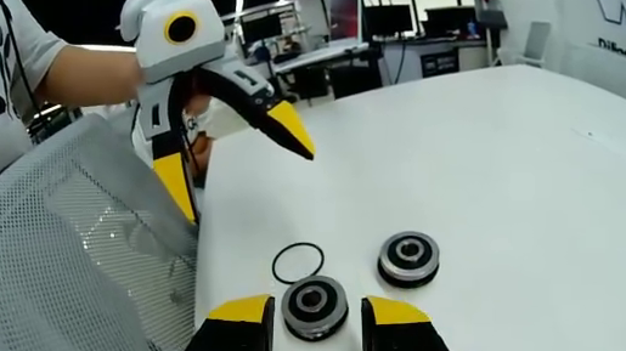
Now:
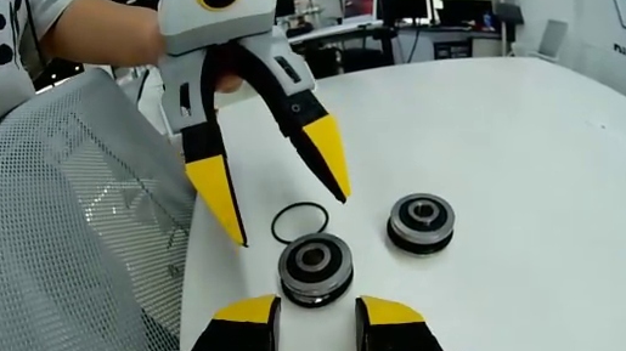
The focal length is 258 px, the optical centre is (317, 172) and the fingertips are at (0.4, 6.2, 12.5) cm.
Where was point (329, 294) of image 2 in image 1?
[328, 329]
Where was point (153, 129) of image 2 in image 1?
[149, 169]
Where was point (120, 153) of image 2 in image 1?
[119, 194]
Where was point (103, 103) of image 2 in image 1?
[100, 149]
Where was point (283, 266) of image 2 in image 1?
[286, 307]
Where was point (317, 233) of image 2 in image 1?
[314, 275]
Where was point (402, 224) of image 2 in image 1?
[391, 263]
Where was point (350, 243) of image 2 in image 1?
[343, 283]
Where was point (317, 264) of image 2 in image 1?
[316, 305]
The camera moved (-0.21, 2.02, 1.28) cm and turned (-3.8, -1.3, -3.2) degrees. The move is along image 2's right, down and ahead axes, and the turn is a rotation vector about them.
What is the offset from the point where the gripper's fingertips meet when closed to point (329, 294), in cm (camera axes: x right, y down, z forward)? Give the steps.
Same point in image 1: (328, 329)
Lens distortion: too large to triangulate
Estimated depth ≈ 12.4 cm
Right of the camera ≈ 0.6 cm
Down from the camera ≈ 6.4 cm
From the fingertips = (right, down, depth) − fingertips = (0.6, 6.4, 12.4) − (0.4, 6.2, 12.5) = (0.2, 0.2, -0.1) cm
Between the fingers? yes
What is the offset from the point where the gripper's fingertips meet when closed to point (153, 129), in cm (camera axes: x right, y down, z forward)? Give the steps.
Same point in image 1: (149, 169)
Lens distortion: too large to triangulate
Estimated depth ≈ 25.7 cm
Right of the camera ≈ -19.3 cm
Down from the camera ≈ -5.0 cm
From the fingertips = (right, down, depth) − fingertips = (-19.3, -5.0, 25.7) − (0.4, 6.2, 12.5) = (-19.7, -11.2, 13.2) cm
Between the fingers? no
